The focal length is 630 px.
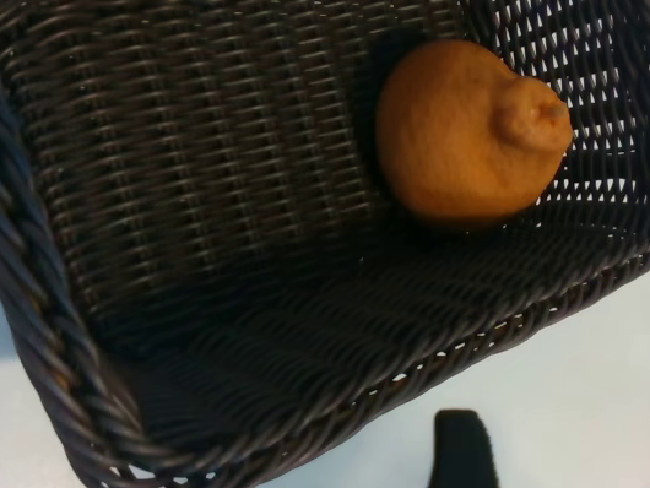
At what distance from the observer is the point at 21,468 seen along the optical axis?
8.73 inches

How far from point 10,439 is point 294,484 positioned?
11.6 cm

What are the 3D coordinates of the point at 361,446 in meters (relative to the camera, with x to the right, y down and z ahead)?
(0.017, 0.094, 0.296)

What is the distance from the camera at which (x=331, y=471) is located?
0.288 meters

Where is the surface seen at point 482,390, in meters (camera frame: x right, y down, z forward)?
(0.084, 0.078, 0.338)

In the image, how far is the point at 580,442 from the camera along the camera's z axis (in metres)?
0.389

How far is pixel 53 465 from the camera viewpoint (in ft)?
0.747

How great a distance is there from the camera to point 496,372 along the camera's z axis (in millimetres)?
344

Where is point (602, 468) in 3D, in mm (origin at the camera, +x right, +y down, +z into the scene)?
(177, 144, 402)

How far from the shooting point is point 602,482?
402 mm

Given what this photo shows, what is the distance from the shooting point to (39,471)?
22.5cm

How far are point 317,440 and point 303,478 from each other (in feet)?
0.427

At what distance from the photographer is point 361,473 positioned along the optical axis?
0.297 metres

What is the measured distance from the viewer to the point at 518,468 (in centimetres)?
35.7
